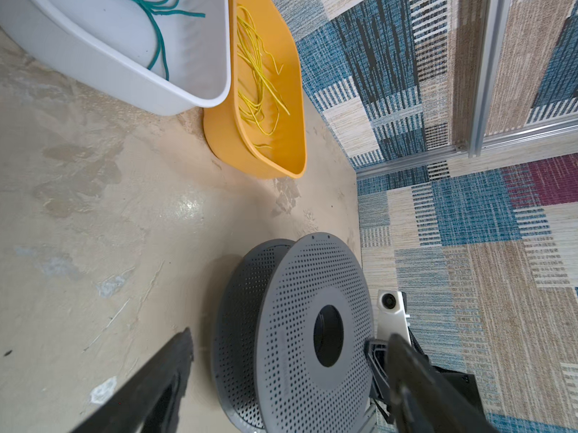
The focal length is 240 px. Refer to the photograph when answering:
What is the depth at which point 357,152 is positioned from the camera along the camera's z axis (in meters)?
0.880

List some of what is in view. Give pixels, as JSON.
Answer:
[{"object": "teal-green cable", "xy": [161, 49]}, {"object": "yellow cable", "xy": [259, 80]}]

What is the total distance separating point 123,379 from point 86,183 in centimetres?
14.3

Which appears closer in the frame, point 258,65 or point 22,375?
point 22,375

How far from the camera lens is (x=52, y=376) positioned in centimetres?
15.7

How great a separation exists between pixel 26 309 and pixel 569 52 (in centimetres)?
93.3

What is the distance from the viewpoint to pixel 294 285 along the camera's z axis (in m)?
0.232

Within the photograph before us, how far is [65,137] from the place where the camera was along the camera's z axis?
0.175 meters

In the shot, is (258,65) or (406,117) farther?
(406,117)

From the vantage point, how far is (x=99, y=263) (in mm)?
185

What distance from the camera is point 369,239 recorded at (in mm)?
905

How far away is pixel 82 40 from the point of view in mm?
134

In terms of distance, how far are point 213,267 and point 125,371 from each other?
0.111 metres

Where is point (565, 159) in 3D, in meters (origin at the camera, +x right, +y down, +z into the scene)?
(0.772, -0.150, 0.673)

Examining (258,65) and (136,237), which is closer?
(136,237)

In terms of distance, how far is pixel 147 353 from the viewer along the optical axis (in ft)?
0.679

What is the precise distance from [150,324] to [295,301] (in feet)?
0.414

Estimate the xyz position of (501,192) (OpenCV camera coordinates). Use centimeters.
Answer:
(64.1, -6.9, 73.0)
